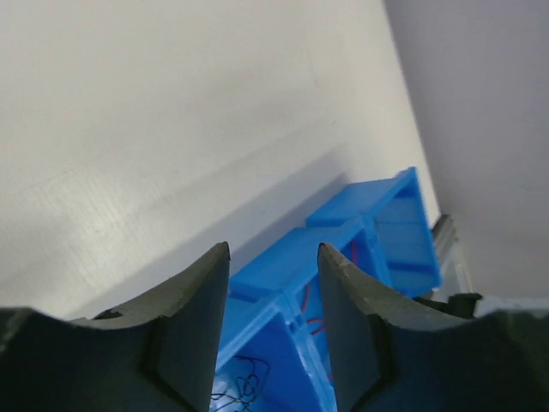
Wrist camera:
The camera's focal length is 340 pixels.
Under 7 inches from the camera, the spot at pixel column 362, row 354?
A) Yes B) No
A

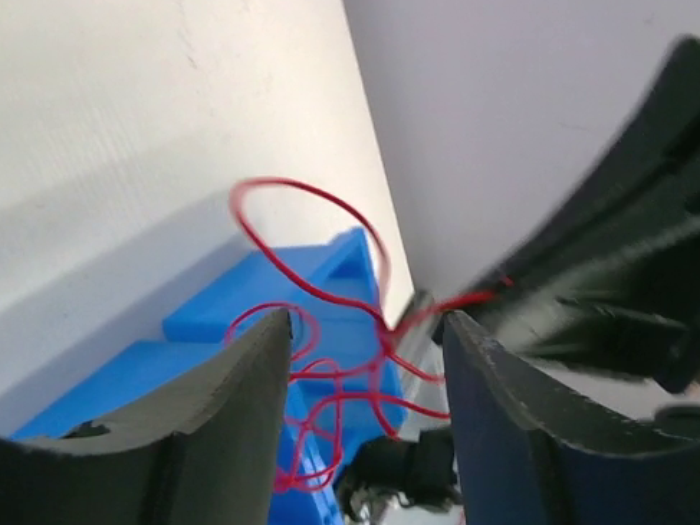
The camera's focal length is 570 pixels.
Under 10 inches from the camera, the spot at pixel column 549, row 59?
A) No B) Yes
A

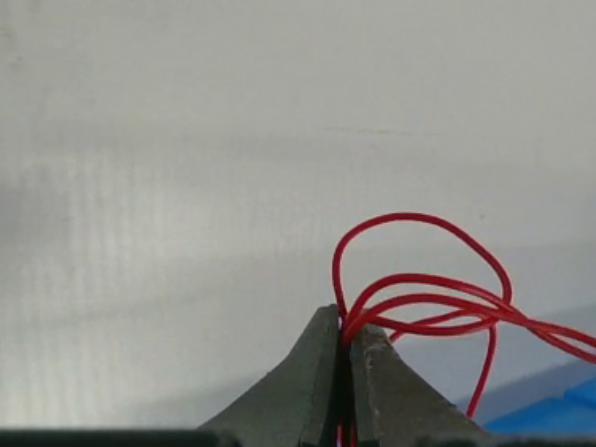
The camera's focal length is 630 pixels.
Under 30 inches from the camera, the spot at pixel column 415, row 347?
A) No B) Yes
B

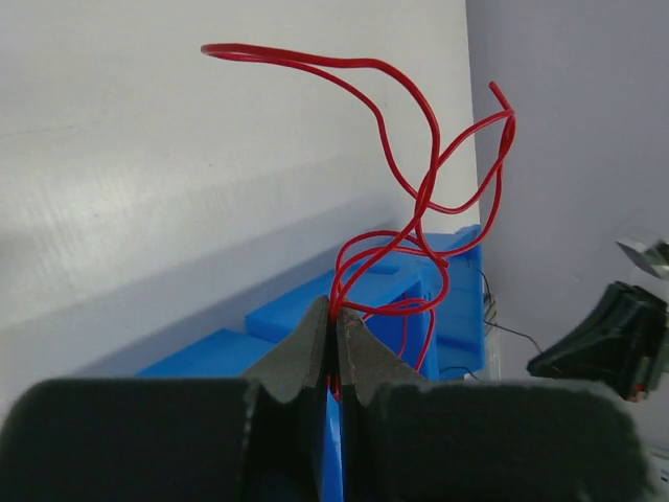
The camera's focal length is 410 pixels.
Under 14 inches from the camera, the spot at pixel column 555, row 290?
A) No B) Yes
A

